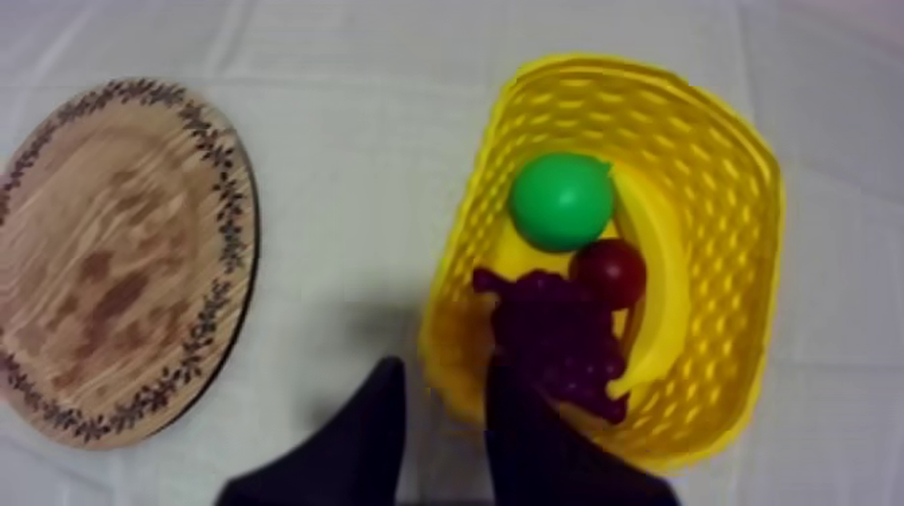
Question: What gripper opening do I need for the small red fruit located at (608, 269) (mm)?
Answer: 46 millimeters

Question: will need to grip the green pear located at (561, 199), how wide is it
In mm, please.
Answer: 65 millimeters

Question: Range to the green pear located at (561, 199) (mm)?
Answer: 296 millimeters

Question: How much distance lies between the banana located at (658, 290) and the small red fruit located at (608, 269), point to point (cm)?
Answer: 4.1 centimeters

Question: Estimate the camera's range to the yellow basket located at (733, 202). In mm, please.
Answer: 305 millimeters

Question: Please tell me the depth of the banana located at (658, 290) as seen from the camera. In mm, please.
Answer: 314 millimeters

